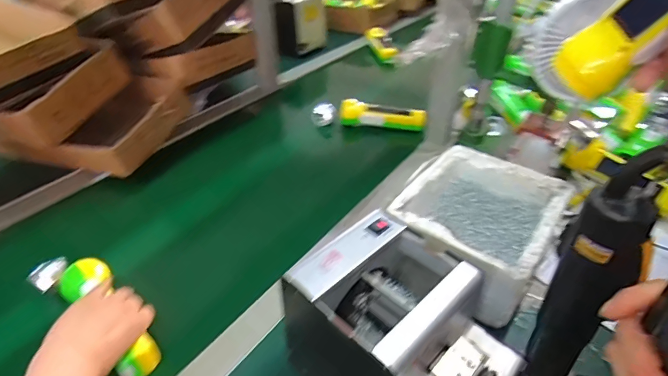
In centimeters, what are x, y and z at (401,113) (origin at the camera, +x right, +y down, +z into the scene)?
(13.6, -14.9, 83.4)

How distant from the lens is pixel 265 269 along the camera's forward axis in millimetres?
1260

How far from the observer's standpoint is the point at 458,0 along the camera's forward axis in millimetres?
594

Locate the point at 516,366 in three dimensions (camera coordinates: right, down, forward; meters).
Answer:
(0.159, 0.156, 0.361)

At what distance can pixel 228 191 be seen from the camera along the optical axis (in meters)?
1.179

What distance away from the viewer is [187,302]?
114.1cm

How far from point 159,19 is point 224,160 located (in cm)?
47.9

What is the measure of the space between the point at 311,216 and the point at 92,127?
24.51 inches

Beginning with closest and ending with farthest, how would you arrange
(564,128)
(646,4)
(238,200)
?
(646,4)
(564,128)
(238,200)

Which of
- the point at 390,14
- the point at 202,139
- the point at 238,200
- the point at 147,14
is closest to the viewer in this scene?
the point at 147,14

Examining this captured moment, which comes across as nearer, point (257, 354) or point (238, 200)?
point (257, 354)

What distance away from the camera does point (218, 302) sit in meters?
1.202

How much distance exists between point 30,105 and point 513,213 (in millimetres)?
728

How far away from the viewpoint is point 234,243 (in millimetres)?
1224

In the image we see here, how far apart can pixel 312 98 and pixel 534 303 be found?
931 mm

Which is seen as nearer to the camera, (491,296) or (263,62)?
(491,296)

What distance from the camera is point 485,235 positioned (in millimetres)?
563

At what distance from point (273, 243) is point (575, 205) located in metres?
0.847

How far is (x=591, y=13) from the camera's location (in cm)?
50.5

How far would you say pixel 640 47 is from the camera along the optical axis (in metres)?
0.290

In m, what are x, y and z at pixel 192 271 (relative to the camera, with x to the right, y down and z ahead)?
(-0.397, 0.234, 1.165)

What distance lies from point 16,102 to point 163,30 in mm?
254

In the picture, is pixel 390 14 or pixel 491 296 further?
pixel 390 14
